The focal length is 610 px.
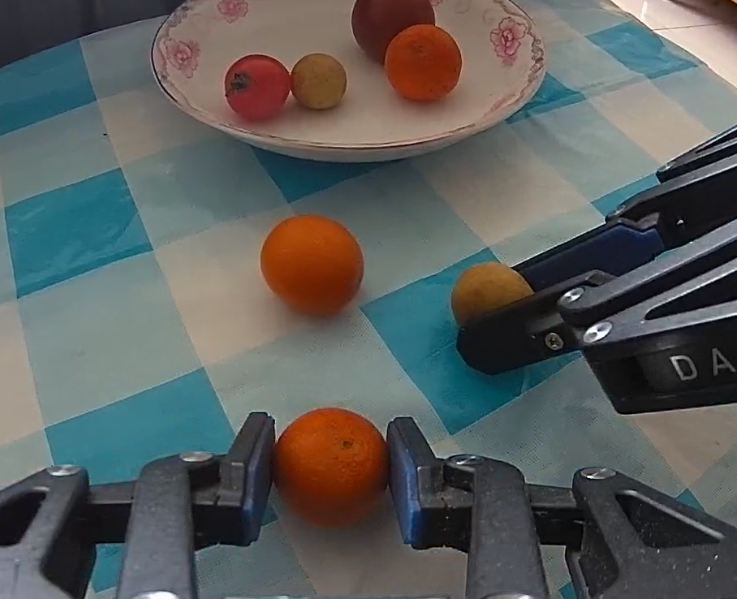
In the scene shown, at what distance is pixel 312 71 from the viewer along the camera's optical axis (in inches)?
9.44

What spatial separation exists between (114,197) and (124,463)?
115 mm

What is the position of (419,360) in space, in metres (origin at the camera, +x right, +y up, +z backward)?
(0.016, -0.019, -0.187)

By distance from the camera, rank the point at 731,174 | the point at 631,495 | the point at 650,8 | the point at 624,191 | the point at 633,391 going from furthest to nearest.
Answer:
the point at 650,8
the point at 624,191
the point at 731,174
the point at 633,391
the point at 631,495

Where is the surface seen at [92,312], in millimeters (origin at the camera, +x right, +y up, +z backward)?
(-93, -5, -189)

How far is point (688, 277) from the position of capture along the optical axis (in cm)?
11.4

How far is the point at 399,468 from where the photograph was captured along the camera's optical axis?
0.122 meters

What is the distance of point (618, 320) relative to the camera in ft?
0.381

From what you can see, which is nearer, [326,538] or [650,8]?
[326,538]

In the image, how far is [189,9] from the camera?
0.264 metres

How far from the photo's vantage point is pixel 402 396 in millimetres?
179

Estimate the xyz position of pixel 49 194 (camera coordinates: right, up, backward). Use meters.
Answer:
(-0.132, 0.043, -0.223)

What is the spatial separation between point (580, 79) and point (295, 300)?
0.684ft

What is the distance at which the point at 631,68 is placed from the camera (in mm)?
303

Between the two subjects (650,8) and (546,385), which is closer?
(546,385)

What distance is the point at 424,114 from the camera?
25.2cm

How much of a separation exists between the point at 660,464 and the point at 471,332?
0.073m

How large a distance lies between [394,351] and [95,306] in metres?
0.102

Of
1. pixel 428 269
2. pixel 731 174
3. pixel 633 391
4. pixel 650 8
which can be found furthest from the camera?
pixel 650 8

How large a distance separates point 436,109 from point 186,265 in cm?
12.7

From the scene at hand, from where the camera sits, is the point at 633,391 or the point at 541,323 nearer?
the point at 633,391

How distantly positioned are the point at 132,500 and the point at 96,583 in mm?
64

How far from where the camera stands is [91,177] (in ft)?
0.756
